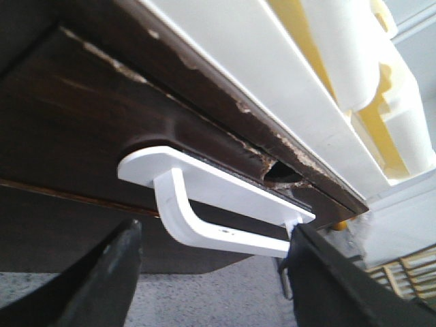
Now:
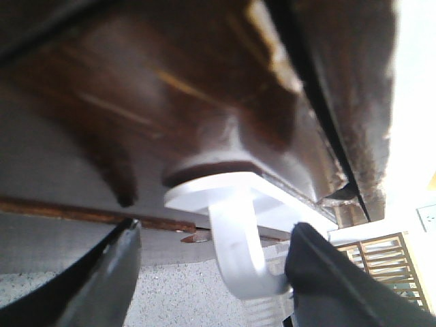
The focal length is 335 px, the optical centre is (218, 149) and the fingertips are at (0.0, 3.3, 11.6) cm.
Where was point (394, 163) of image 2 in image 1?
[293, 136]
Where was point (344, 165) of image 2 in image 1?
[241, 138]
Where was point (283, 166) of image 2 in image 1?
[196, 144]
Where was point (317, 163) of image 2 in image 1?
[215, 137]
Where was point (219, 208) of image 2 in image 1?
[159, 179]
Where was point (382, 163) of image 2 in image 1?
[272, 135]
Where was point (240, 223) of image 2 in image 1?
[172, 185]
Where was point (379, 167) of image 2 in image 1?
[276, 140]
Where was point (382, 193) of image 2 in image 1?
[318, 170]
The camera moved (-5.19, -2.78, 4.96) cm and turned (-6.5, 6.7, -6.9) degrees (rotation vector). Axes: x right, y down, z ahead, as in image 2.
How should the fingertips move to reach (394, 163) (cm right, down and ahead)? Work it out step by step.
In image 1: (293, 136)
Lens distortion: small
Corrected for the turn = (293, 136) rotated by (6.5, -6.7, 6.9) degrees = (257, 105)
Parallax in x = 257 - 394 = -137 px
Pixels from centre = 257 - 218 = 39 px
Depth = (focal length * move right - pixels from centre * move ahead) / parallax = (335 * (-5.19) - 39 * 4.96) / (-137) = (-1738.65 - 193.44) / (-137) = -1932.09 / (-137) = 14.1 cm
Right of the camera = (x - centre x) * depth / focal length = (394 - 218) * 14.1 / 335 = 7.4 cm
Down from the camera = (y - centre y) * depth / focal length = (163 - 149) * 14.1 / 335 = 0.6 cm
From the fingertips = (right, down, depth) - fingertips = (7.4, 0.6, 14.1) - (0.0, 3.3, 11.6) = (7.4, -2.7, 2.5) cm
Between the fingers? no
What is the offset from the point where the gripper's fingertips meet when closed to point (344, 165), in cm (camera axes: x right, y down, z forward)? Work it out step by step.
In image 1: (241, 138)
Lens distortion: small
Corrected for the turn = (241, 138) rotated by (6.5, -6.7, 6.9) degrees = (205, 100)
Parallax in x = 205 - 344 = -139 px
Pixels from centre = 205 - 218 = -13 px
Depth = (focal length * move right - pixels from centre * move ahead) / parallax = (335 * (-5.19) - (-13) * 4.96) / (-139) = (-1738.65 - (-64.48)) / (-139) = -1674.17 / (-139) = 12.0 cm
Right of the camera = (x - centre x) * depth / focal length = (344 - 218) * 12.0 / 335 = 4.5 cm
Down from the camera = (y - centre y) * depth / focal length = (165 - 149) * 12.0 / 335 = 0.6 cm
From the fingertips = (right, down, depth) - fingertips = (4.5, 0.6, 12.0) - (0.0, 3.3, 11.6) = (4.5, -2.7, 0.4) cm
Between the fingers? no
